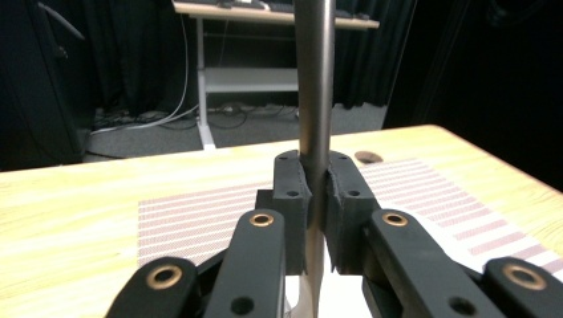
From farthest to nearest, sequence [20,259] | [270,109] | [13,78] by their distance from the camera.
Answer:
[270,109]
[13,78]
[20,259]

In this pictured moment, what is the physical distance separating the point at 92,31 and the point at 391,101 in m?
1.642

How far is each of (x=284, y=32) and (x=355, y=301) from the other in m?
1.873

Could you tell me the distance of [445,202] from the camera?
406mm

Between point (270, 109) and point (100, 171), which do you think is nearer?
point (100, 171)

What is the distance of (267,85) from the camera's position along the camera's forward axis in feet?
5.945

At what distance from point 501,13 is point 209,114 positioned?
1.644 meters

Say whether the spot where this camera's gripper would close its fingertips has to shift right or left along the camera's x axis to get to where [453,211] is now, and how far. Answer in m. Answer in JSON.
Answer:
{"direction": "right", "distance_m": 0.224}

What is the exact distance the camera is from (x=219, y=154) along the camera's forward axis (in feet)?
1.485

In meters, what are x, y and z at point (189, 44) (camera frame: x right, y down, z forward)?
(-0.560, -0.697, 1.734)

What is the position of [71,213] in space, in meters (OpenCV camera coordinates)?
(-0.234, 0.061, 0.317)

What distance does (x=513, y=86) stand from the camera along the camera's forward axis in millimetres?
1151

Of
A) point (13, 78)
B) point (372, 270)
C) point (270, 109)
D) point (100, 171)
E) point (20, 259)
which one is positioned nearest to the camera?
point (372, 270)

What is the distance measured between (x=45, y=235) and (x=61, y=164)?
3.955 feet

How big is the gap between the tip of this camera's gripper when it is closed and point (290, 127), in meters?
1.850

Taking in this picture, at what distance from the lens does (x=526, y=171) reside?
1.118 meters

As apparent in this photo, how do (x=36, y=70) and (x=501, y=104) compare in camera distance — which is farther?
(x=501, y=104)

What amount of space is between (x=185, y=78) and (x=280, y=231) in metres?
1.935

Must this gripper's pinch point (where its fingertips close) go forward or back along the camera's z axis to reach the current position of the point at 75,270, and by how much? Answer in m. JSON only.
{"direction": "forward", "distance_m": 0.147}

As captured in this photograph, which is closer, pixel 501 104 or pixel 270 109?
pixel 501 104

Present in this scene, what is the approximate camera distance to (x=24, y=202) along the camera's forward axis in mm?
325

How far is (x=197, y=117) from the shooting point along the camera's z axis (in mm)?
1920

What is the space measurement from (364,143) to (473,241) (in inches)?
9.48

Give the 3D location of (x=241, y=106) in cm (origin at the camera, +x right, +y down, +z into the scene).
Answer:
(-30.0, -38.9, 211.8)

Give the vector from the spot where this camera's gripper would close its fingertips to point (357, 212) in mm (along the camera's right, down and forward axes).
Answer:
(11, 7, -36)

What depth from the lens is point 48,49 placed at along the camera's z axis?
3.460 ft

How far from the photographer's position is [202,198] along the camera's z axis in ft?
1.186
